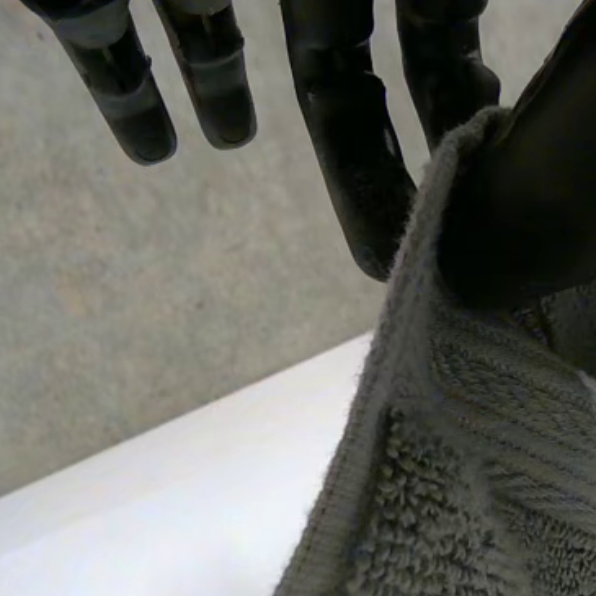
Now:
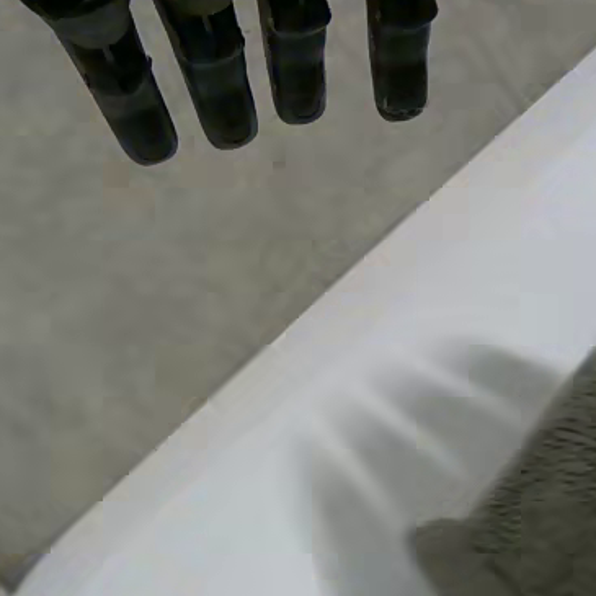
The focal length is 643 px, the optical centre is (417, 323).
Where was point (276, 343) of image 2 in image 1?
[147, 438]
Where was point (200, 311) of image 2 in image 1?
[98, 394]
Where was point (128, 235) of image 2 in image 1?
[65, 325]
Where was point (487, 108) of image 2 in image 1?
[369, 310]
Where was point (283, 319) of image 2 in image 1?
[160, 418]
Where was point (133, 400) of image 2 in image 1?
[18, 446]
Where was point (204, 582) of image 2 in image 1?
out of view
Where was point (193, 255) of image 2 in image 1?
[109, 352]
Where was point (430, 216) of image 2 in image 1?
[294, 382]
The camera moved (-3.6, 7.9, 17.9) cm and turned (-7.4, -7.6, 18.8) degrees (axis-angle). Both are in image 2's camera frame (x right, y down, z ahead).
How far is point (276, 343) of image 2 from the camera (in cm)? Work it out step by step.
In image 1: (147, 438)
Lens distortion: small
Corrected for the turn = (147, 438) rotated by (7.4, 7.6, -18.8) degrees = (280, 414)
Shift in y = 414 − 343 = 71 px
Pixels from centre = 414 − 323 = 91 px
Depth = (focal length × move down − pixels from centre × move ahead) / shift = (643 × 7.9 − 91 × 17.9) / 71 = (5079.7 − 1628.9) / 71 = 3450.8 / 71 = 48.6 cm
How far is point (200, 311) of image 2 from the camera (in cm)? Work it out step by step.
In image 1: (98, 394)
Lens distortion: small
Corrected for the turn = (98, 394) rotated by (7.4, 7.6, -18.8) degrees = (224, 390)
Shift in y = 390 − 311 = 79 px
Pixels from centre = 390 − 323 = 67 px
Depth = (focal length × move down − pixels from centre × move ahead) / shift = (643 × 7.9 − 67 × 17.9) / 79 = (5079.7 − 1199.3) / 79 = 3880.4 / 79 = 49.1 cm
